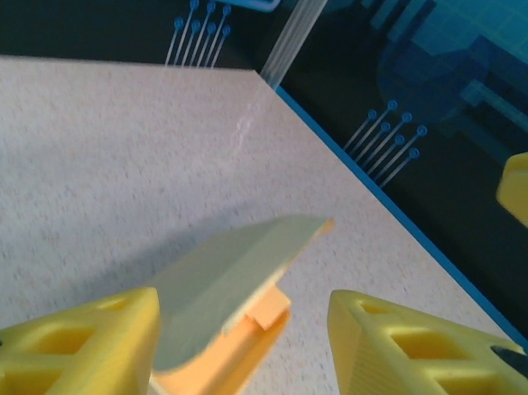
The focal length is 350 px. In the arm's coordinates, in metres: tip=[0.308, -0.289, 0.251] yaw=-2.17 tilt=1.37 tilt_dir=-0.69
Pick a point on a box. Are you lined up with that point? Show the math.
Box: at (239, 314)
Going straight down, the gripper lands: below the picture
Gap right in the picture ≈ 0.039 m
Gap up in the picture ≈ 0.052 m
Picture right, in the arm's axes = (cos(yaw), sin(yaw)) = (cos(-2.17), sin(-2.17)) = (-0.564, -0.826)
Picture up, in the arm's axes = (-sin(yaw), cos(yaw)) = (0.826, -0.564)
Move = gap right × picture right + gap up × picture up = 0.039 × (-0.564, -0.826) + 0.052 × (0.826, -0.564) = (0.021, -0.062) m
Goal = tip + move = (0.308, -0.289) + (0.021, -0.062) = (0.329, -0.351) m
Length of the move = √(0.021² + (-0.062)²) = 0.065 m
Lined up (within 0.02 m)? 0.065 ≥ 0.02, so no
